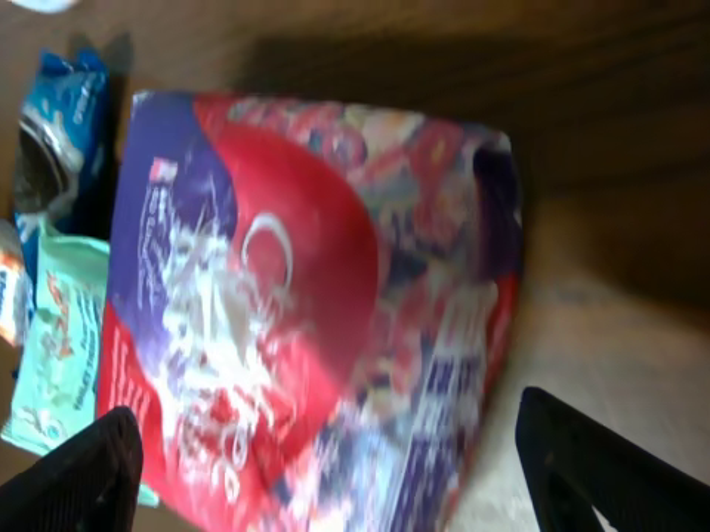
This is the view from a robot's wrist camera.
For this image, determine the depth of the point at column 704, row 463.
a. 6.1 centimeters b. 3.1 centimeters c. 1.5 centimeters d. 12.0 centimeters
d

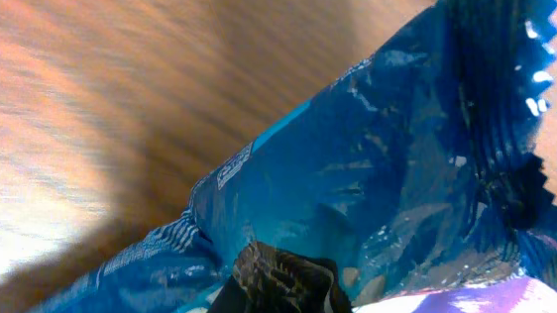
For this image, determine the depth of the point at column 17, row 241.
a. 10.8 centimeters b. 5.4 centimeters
a

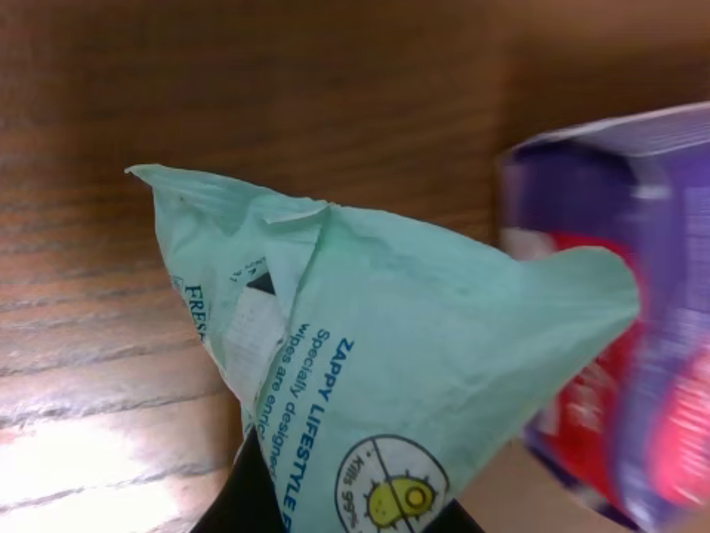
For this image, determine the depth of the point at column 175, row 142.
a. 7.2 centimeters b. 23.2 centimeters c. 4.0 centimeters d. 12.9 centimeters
d

